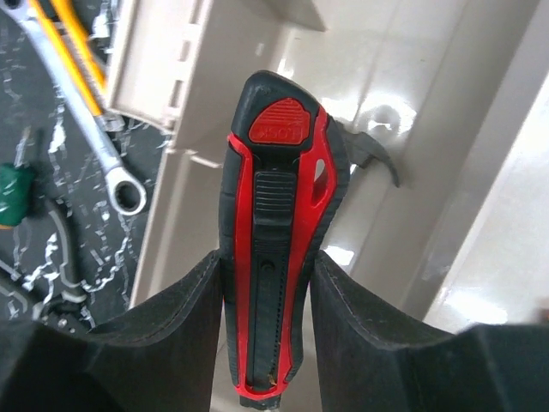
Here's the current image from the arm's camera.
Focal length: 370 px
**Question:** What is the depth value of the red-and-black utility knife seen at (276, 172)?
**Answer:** about 11.1 cm

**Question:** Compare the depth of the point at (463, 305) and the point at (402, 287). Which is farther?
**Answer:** the point at (402, 287)

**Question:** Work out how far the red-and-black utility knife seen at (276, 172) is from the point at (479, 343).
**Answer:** about 8.3 cm

